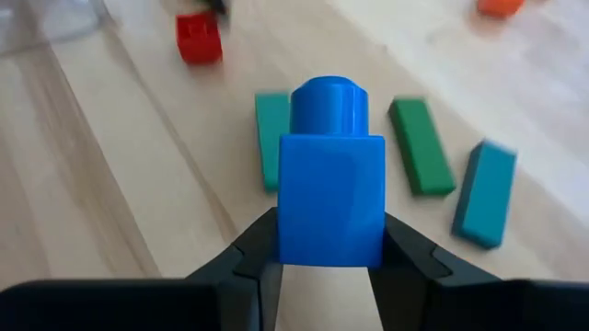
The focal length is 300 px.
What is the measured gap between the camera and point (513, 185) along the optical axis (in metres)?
0.20

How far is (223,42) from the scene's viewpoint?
25.0 cm

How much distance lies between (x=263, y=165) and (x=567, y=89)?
10.75 inches

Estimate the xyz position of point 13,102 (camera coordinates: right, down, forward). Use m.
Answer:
(-0.196, -0.045, 0.204)

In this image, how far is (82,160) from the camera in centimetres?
18.7

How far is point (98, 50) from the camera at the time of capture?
235 mm

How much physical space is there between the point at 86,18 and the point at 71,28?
0.01 m

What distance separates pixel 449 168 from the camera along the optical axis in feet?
0.62

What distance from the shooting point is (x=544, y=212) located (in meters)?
0.20

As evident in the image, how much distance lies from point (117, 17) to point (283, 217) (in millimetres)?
269

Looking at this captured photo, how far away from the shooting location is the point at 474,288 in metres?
0.05

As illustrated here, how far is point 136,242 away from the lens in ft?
0.54

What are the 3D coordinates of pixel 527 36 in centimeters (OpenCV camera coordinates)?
(22.6, -12.8, 28.8)

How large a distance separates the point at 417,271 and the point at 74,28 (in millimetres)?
308

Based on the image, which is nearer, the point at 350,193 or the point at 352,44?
the point at 350,193

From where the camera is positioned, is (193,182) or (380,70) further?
(380,70)

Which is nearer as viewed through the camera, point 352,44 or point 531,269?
point 531,269

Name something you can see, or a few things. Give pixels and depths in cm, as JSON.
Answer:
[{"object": "green bar", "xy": [421, 145], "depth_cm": 19.8}, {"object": "blue block", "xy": [329, 188], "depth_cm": 8.5}, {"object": "teal bars", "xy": [485, 192], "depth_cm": 18.4}]
